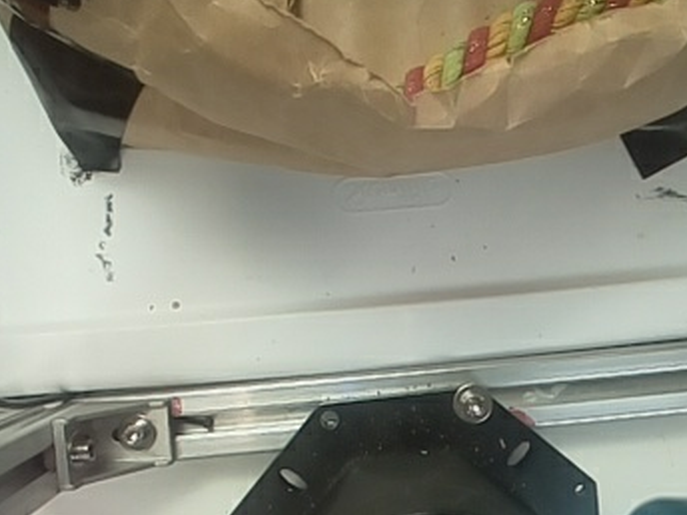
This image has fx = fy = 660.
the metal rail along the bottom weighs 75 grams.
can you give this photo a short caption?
crinkled paper with a twisted rope on a white surface, next to a metal frame.
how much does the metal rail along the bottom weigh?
75 grams
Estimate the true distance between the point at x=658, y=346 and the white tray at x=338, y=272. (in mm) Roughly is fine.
Close to 146 mm.
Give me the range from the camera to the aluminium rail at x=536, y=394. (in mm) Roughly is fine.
Roughly 288 mm from the viewpoint.
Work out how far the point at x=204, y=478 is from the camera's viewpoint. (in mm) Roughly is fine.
Its depth is about 314 mm.
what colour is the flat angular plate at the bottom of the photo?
the angular plate is black.
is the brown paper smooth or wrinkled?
wrinkled
